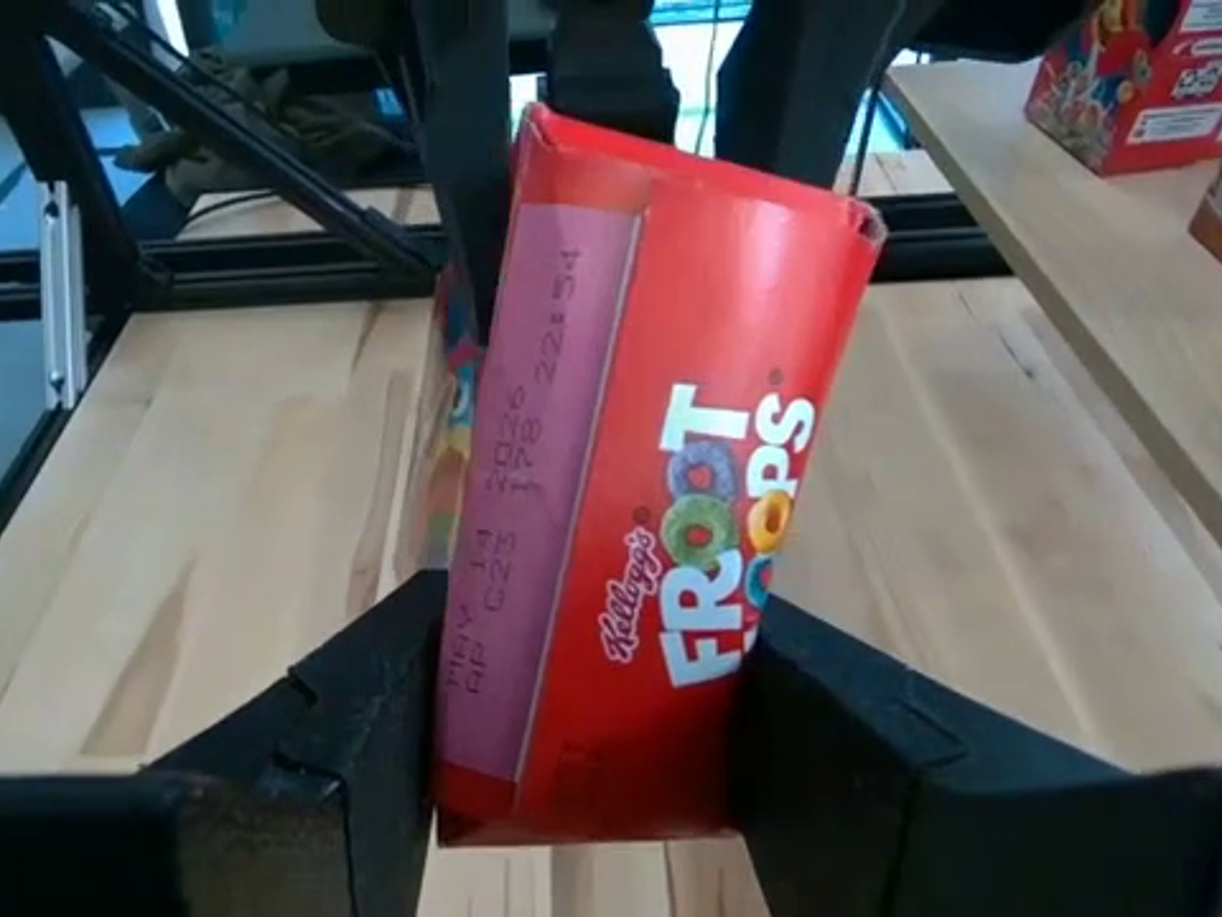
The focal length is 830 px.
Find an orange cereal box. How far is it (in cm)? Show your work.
Location: (688, 266)
Endpoints: (528, 842), (707, 162)
Span in the image = sqrt((707 - 528)^2 + (842 - 162)^2) = 703 px
Real span: about 6.9 cm
Depth = focal length * real span / span in the image = 830 * 6.9 / 703 = 8.1 cm
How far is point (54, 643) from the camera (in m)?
0.419
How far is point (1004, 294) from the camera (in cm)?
56.1
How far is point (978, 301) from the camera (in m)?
0.556
